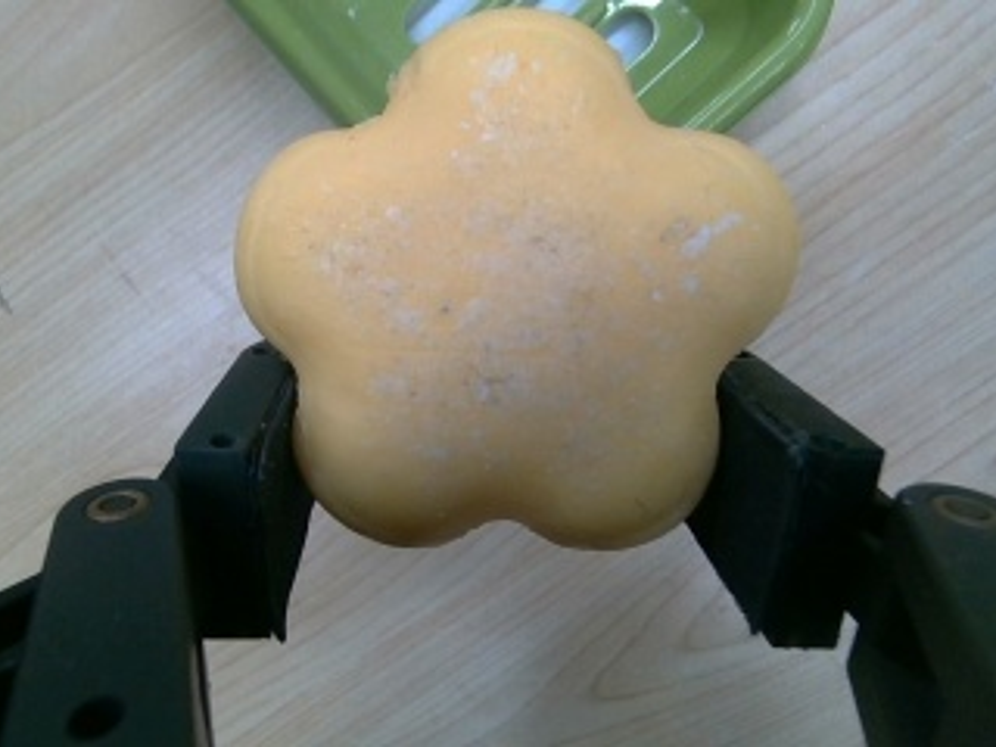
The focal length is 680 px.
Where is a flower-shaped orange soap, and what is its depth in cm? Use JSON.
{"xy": [518, 253], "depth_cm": 6.8}
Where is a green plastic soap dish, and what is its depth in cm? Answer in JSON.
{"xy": [711, 51], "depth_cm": 15.4}
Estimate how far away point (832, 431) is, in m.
0.071
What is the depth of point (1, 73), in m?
0.182
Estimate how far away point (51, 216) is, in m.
0.186
